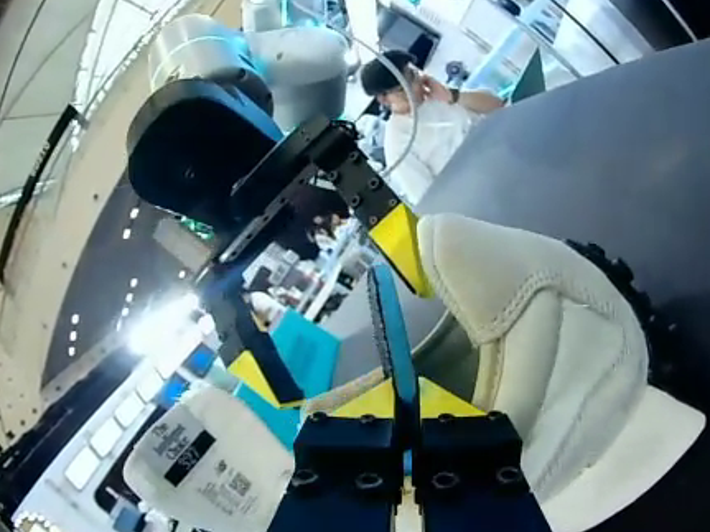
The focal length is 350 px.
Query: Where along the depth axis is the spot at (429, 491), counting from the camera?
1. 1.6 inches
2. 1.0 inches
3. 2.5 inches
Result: 3. 2.5 inches
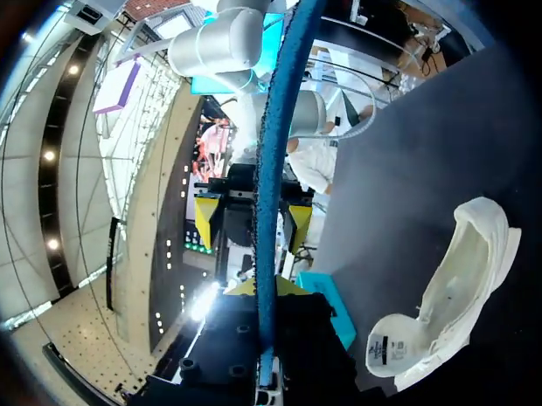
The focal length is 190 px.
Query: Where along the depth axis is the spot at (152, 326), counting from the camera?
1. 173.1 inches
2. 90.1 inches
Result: 1. 173.1 inches
